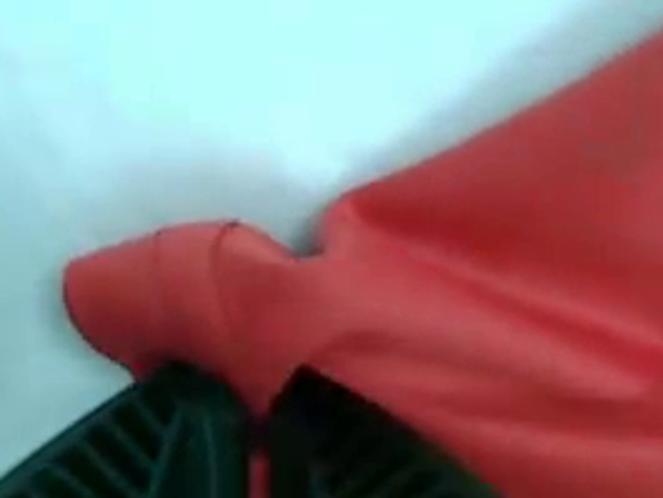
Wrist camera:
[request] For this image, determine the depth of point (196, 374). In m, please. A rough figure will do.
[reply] About 0.13 meters.
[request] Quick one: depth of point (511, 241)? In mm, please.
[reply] About 128 millimeters.
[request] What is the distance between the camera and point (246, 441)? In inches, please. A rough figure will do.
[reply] About 5 inches.
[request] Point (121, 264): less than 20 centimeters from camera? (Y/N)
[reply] Y.
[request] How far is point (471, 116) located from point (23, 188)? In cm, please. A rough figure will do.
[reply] About 5 centimeters.
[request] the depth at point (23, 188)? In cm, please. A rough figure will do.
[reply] About 12 centimeters.
